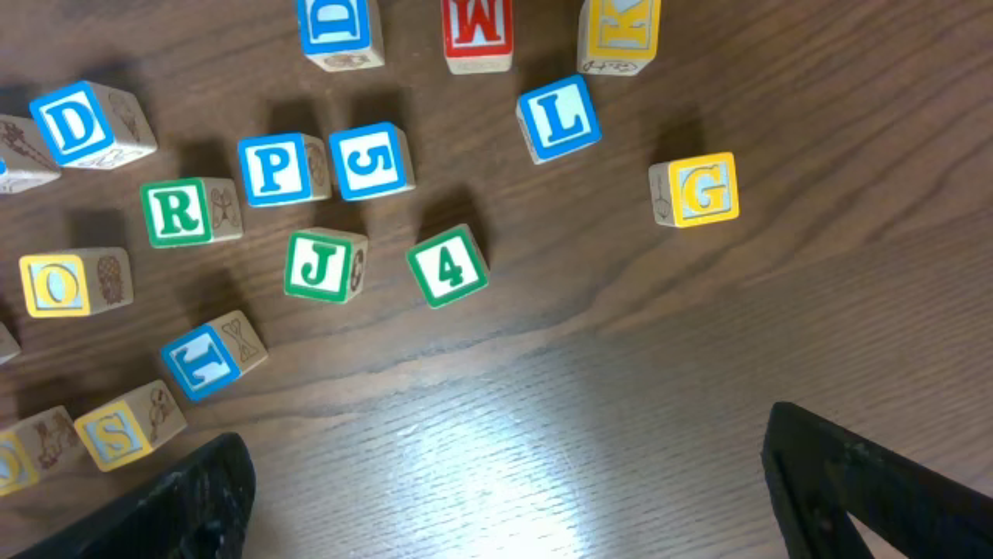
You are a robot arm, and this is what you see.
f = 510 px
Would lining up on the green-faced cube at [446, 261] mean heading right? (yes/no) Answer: No.
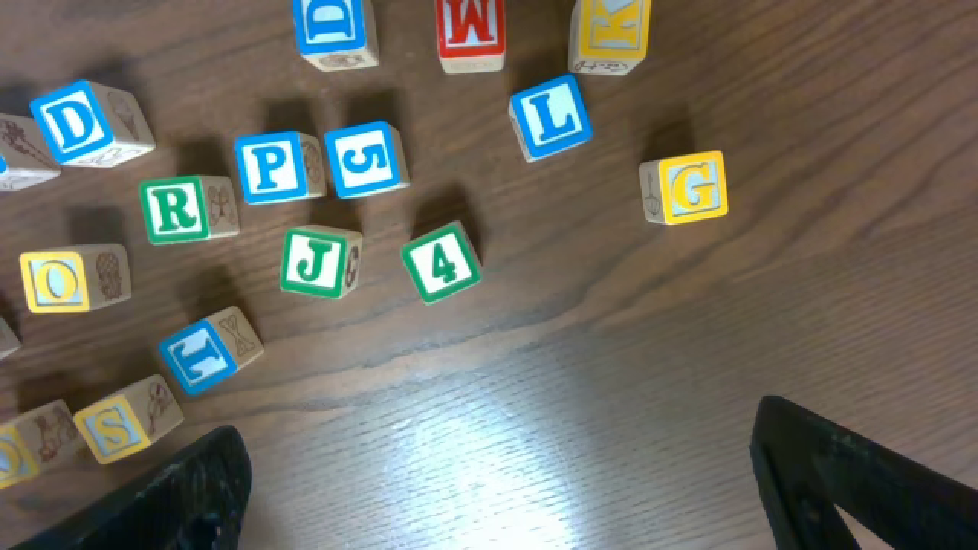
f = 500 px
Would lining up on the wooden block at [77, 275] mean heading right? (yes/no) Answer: No.
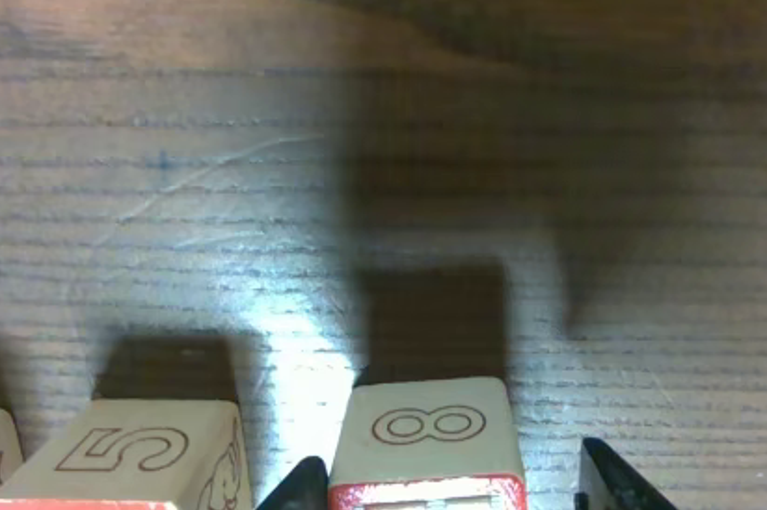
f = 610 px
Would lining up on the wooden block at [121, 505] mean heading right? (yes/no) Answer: No.
